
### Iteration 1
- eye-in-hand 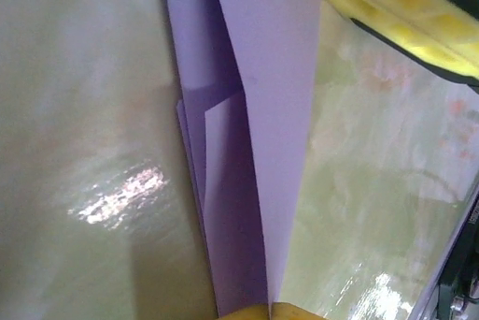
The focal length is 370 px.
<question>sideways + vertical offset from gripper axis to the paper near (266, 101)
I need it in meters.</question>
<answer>left 0.001 and up 0.049</answer>

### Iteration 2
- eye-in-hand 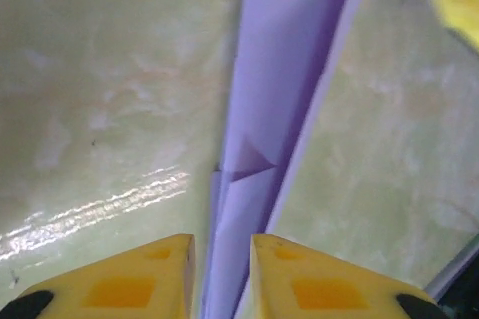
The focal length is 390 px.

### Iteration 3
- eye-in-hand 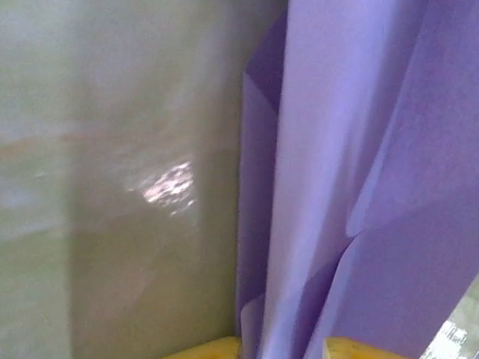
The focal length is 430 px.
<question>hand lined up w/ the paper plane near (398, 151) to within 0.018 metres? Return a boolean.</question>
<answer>False</answer>

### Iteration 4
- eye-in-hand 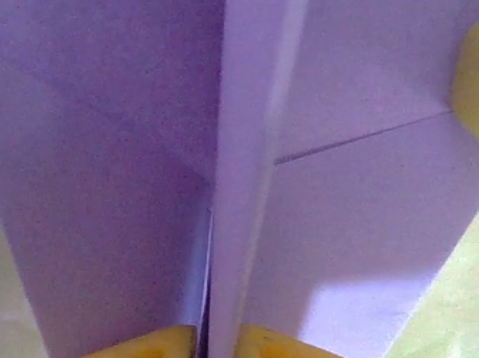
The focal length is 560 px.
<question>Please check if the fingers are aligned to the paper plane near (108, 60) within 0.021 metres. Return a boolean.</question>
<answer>False</answer>

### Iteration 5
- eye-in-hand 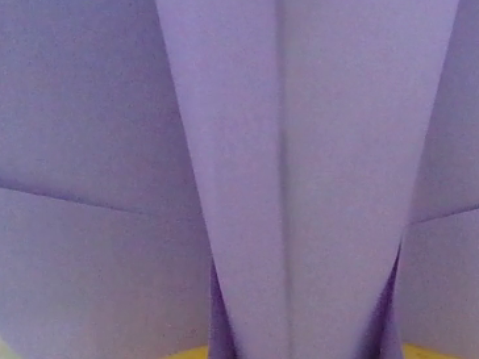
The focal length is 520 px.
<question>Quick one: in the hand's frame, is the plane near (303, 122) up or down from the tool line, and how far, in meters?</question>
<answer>up 0.046</answer>
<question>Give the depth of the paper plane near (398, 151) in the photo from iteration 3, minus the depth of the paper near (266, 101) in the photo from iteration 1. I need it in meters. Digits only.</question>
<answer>0.026</answer>
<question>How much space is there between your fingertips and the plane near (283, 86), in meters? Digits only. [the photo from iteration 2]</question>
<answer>0.084</answer>
